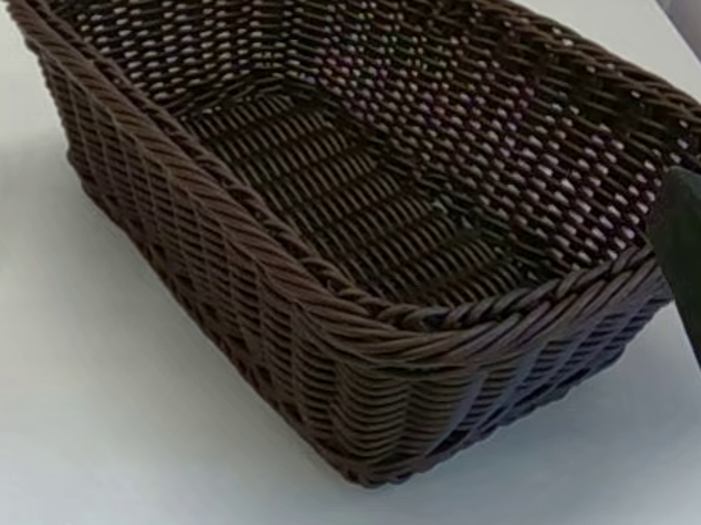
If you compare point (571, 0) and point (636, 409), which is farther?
point (571, 0)

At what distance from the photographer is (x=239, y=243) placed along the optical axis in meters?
0.32

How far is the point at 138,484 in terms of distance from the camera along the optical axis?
1.066ft

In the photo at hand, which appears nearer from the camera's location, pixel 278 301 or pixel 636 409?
pixel 278 301

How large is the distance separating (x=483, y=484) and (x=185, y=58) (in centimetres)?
26.0

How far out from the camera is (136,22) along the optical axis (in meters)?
0.46

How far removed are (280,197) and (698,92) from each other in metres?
0.26

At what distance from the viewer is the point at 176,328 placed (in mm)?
385

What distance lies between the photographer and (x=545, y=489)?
0.35m

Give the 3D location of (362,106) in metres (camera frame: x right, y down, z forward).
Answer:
(0.004, -0.077, 0.494)

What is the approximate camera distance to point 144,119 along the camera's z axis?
0.35m

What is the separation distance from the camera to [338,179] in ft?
1.52

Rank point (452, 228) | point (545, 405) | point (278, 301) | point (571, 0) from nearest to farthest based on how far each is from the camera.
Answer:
1. point (278, 301)
2. point (545, 405)
3. point (452, 228)
4. point (571, 0)

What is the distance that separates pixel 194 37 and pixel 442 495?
10.37 inches

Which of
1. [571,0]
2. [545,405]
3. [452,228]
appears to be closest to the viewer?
[545,405]

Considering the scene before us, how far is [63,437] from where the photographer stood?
13.24 inches

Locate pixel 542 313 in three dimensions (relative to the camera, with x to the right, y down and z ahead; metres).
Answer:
(0.054, 0.015, 0.300)

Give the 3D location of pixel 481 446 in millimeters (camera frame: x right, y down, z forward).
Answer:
(44, 64, 357)

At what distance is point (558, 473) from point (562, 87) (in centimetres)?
15.9

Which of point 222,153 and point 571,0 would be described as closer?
point 222,153

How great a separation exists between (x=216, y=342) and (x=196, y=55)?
0.18 meters

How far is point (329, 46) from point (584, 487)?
25.7 cm

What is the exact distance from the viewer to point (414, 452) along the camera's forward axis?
1.071ft
